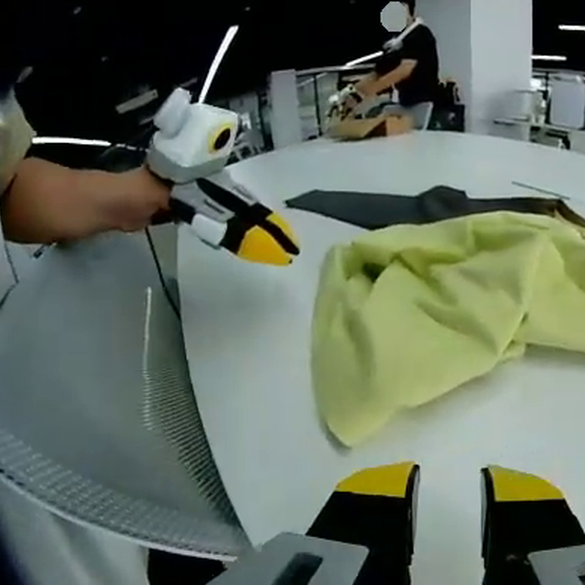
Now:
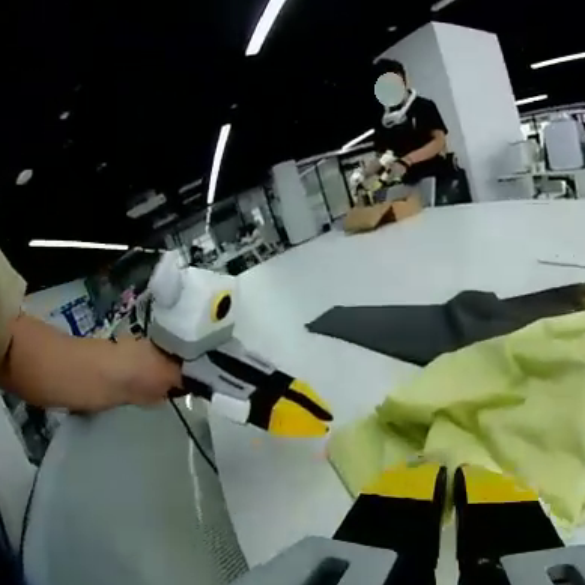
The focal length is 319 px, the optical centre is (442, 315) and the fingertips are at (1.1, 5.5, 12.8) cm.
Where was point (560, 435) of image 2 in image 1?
[500, 281]
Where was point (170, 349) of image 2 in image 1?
[164, 174]
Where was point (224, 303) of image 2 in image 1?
[224, 135]
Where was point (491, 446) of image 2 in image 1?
[436, 288]
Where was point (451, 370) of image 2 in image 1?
[413, 234]
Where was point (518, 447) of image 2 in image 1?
[461, 281]
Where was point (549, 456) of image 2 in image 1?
[487, 289]
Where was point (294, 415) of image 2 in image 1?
[263, 244]
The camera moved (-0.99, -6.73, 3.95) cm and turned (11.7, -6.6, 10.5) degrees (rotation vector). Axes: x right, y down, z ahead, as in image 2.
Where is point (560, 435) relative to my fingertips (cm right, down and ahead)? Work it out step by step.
Match in image 1: (500, 281)
Lens distortion: too large to triangulate
Estimated depth ≈ 16.9 cm
Right of the camera ≈ 6.9 cm
Down from the camera ≈ 7.0 cm
From the fingertips = (right, down, depth) − fingertips = (6.9, 7.0, 16.9) − (1.1, 5.5, 12.8) = (5.8, 1.5, 4.1) cm
Would the fingertips close on that exact spot? no
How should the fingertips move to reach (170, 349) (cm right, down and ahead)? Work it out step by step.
Match in image 1: (164, 174)
Lens distortion: too large to triangulate
Estimated depth ≈ 18.5 cm
Right of the camera ≈ -21.7 cm
Down from the camera ≈ 2.7 cm
From the fingertips = (right, down, depth) − fingertips = (-21.7, 2.7, 18.5) − (1.1, 5.5, 12.8) = (-22.8, -2.8, 5.7) cm
Would the fingertips close on that exact spot? no
